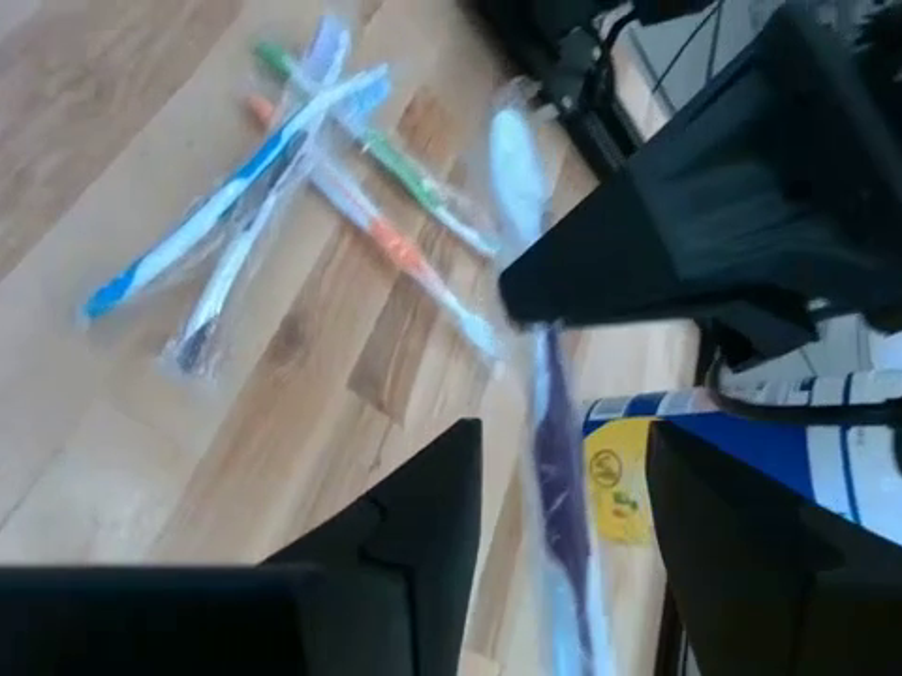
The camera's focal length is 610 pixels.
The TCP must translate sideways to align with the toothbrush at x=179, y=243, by 13.6cm left.
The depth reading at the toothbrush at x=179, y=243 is 23.1cm.
